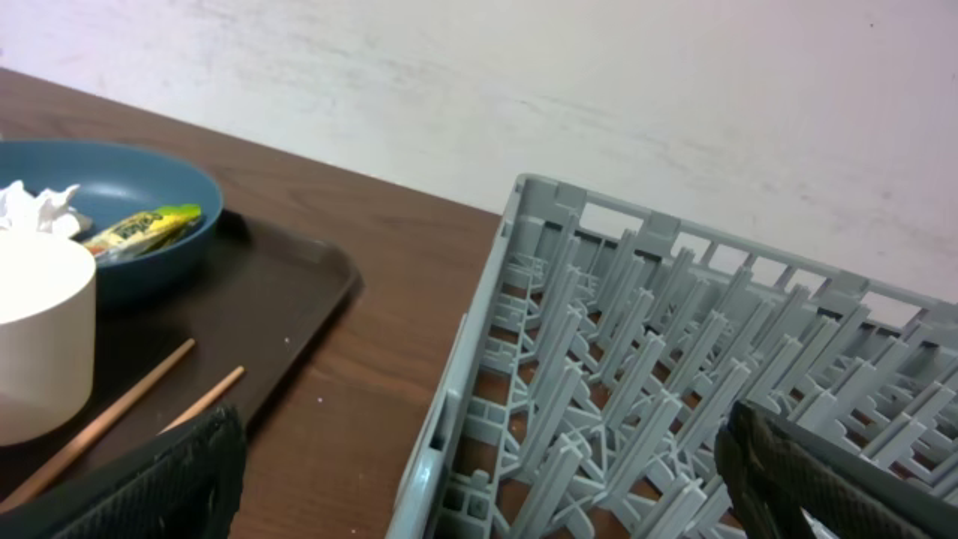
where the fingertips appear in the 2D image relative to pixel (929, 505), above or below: above
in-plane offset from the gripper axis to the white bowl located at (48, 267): left by 20cm, down by 2cm
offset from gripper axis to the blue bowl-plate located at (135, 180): left by 29cm, down by 3cm
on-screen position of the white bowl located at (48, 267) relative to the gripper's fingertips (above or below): above
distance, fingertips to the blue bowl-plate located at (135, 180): 44cm
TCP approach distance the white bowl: 13cm
